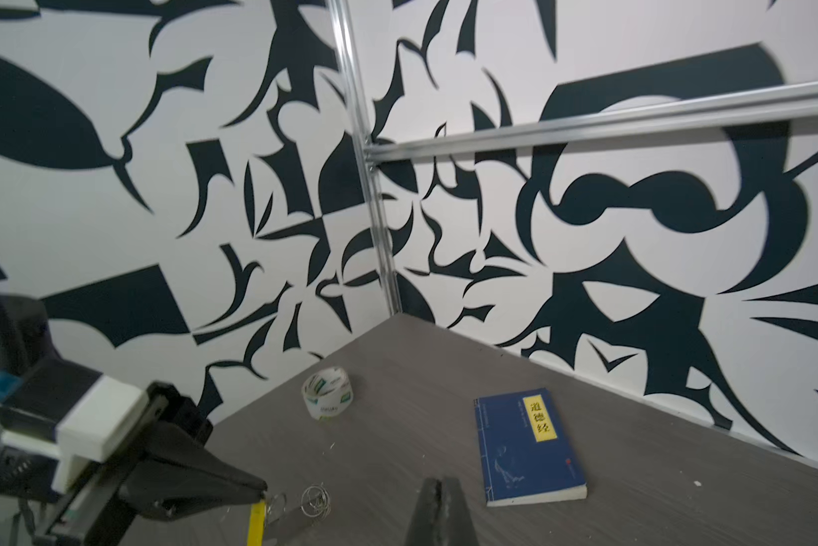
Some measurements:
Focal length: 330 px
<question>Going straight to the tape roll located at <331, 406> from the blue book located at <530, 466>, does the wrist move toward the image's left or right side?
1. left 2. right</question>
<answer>1.</answer>
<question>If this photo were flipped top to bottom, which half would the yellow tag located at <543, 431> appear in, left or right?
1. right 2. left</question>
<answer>1.</answer>
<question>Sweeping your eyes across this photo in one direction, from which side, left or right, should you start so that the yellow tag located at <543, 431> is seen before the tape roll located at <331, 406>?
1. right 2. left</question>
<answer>1.</answer>
